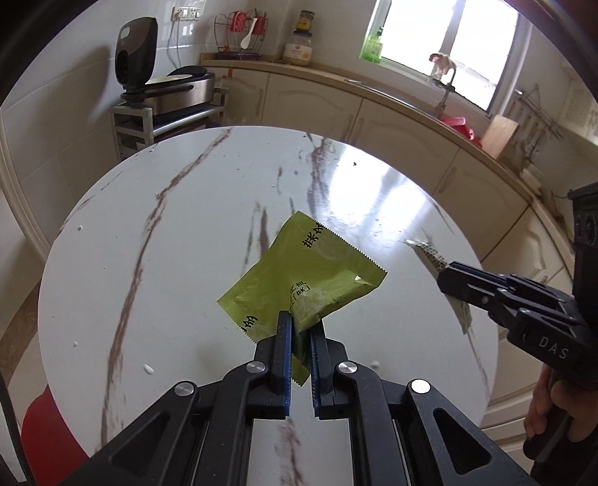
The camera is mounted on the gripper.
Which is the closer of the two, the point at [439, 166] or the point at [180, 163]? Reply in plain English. The point at [180, 163], by the look of it.
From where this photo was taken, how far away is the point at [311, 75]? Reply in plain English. I'd say 78.5 cm.
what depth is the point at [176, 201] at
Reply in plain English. That's 23.9 cm.
